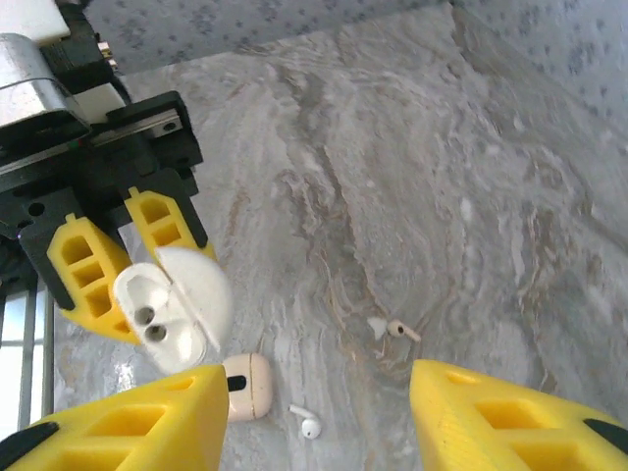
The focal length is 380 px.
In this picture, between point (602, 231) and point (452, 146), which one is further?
point (452, 146)

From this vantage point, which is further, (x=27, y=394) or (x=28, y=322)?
(x=28, y=322)

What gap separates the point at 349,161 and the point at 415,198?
0.318 ft

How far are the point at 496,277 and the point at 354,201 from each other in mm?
172

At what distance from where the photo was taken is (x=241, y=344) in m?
0.35

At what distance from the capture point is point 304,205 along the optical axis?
0.45 meters

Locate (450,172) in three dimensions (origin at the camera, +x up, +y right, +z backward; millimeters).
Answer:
(79, 167, -472)

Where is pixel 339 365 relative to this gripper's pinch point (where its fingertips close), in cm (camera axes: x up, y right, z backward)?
(-8.0, 2.0, -24.9)

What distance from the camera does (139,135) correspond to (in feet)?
0.55

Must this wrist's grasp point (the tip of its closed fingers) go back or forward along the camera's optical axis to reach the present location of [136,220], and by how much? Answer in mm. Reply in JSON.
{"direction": "forward", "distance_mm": 71}

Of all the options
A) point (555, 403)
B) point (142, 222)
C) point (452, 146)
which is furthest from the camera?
point (452, 146)

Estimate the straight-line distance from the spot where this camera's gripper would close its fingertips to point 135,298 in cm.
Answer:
9.2

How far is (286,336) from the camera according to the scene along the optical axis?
0.36m

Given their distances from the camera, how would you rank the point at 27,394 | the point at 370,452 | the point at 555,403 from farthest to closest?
1. the point at 27,394
2. the point at 370,452
3. the point at 555,403

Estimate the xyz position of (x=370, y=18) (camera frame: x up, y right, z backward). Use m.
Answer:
(0.421, 0.106, -0.736)

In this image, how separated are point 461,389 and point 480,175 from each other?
0.44 meters

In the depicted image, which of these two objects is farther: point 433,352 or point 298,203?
point 298,203

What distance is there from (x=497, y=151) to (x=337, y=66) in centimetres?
28.1

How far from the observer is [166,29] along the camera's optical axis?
62.9 cm

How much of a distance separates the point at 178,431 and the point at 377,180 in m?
0.43

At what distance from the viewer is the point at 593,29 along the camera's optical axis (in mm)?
524

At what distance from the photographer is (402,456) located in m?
0.30

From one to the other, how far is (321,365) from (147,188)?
23.7 centimetres

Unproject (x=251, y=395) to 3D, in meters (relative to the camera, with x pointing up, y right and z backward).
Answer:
(-0.129, -0.051, -0.307)

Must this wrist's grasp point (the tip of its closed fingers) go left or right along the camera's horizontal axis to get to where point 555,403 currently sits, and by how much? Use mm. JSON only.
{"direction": "right", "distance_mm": 42}

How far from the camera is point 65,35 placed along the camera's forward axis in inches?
4.55

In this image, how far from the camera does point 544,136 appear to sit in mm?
506
